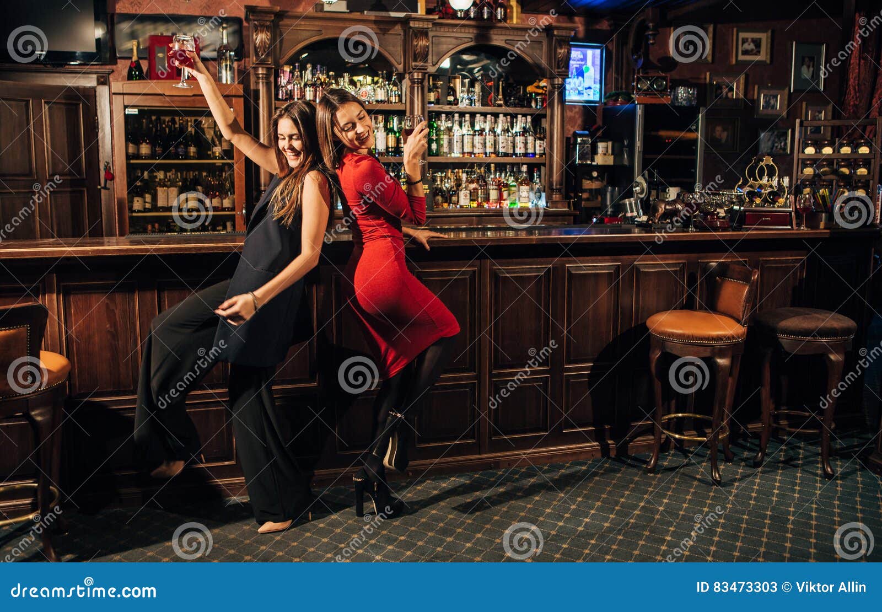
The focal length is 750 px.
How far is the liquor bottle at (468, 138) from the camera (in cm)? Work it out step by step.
Edges: (467, 114), (468, 157)
Physical size ≈ 35.4 cm
Size in pixels = √((468 - 467)² + (157 - 114)²) = 43 px
Depth = focal length × physical size / size in pixels = 750 × 35.4 / 43 = 617.4 cm
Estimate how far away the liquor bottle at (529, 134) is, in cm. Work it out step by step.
Edges: (530, 116), (530, 157)
Physical size ≈ 34.3 cm
Size in pixels = 157 - 116 = 41 px
Depth = focal length × physical size / size in pixels = 750 × 34.3 / 41 = 627.4 cm
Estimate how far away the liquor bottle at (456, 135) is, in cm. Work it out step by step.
Edges: (457, 113), (457, 157)
Physical size ≈ 35.5 cm
Size in pixels = 157 - 113 = 44 px
Depth = focal length × physical size / size in pixels = 750 × 35.5 / 44 = 605.1 cm
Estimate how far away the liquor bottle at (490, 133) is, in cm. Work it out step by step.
Edges: (489, 114), (490, 157)
Physical size ≈ 35.0 cm
Size in pixels = √((490 - 489)² + (157 - 114)²) = 43 px
Depth = focal length × physical size / size in pixels = 750 × 35.0 / 43 = 610.5 cm
